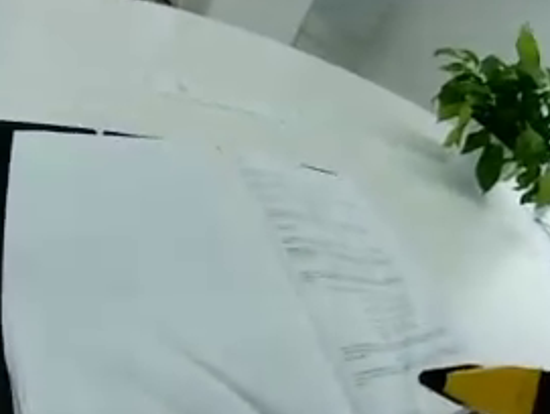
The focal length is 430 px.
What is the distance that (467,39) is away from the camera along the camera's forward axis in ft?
8.288

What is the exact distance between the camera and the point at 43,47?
1.533 feet

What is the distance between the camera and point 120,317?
21.0 cm

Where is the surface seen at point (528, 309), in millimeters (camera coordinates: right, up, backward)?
(388, -134, -545)

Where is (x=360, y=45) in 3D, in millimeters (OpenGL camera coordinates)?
(734, 1301, -3261)

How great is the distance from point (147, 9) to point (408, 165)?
2.116 feet

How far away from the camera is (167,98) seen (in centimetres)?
48.1

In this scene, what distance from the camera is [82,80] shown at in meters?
0.427

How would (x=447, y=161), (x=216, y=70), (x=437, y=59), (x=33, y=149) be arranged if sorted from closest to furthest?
1. (x=33, y=149)
2. (x=216, y=70)
3. (x=447, y=161)
4. (x=437, y=59)

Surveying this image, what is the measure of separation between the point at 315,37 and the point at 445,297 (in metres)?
3.526

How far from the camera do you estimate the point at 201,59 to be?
0.678m

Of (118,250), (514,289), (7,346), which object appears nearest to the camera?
(7,346)

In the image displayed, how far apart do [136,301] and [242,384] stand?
0.245ft

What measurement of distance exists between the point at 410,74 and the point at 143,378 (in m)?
3.101

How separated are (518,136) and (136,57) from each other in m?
0.716

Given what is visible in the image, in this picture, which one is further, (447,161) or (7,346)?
(447,161)

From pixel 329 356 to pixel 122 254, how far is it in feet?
0.475

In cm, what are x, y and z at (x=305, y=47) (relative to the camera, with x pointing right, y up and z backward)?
(32.3, 143.0, -367.7)

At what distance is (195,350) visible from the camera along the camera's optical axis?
0.215 metres

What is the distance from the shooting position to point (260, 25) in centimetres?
291.2

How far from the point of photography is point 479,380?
18.8cm

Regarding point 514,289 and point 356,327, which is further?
point 514,289

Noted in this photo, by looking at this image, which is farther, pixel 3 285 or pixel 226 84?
pixel 226 84
